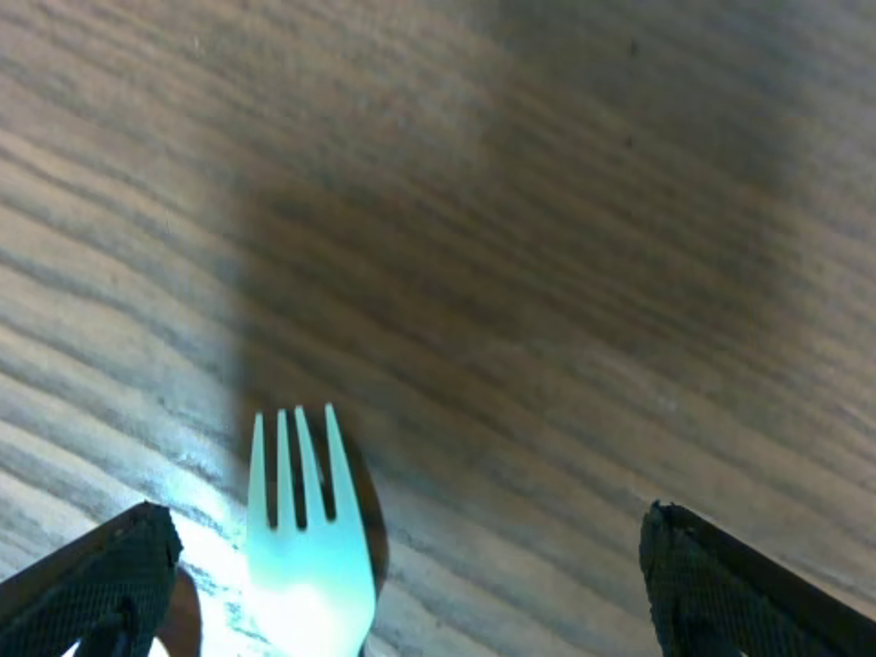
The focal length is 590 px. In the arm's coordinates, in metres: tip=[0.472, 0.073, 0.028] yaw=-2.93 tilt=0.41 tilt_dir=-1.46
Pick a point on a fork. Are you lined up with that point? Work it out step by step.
Fork: at (311, 575)
Going straight down, the gripper lands at: (390, 472)
Error right in the picture ≈ -0.016 m
Error up in the picture ≈ -0.018 m
Picture right, in the arm's axes = (cos(yaw), sin(yaw)) = (cos(-2.93), sin(-2.93)) = (-0.978, -0.210)
Picture up, in the arm's axes = (-sin(yaw), cos(yaw)) = (0.210, -0.978)
Move = error right × picture right + error up × picture up = -0.016 × (-0.978, -0.210) + (-0.018) × (0.210, -0.978) = (0.012, 0.021) m
Target = tip + move = (0.472, 0.073) + (0.012, 0.021) = (0.484, 0.094) m
Length of the move = √(0.012² + 0.021²) = 0.024 m
Lined up (within 0.02 m)? 0.024 ≥ 0.02, so no
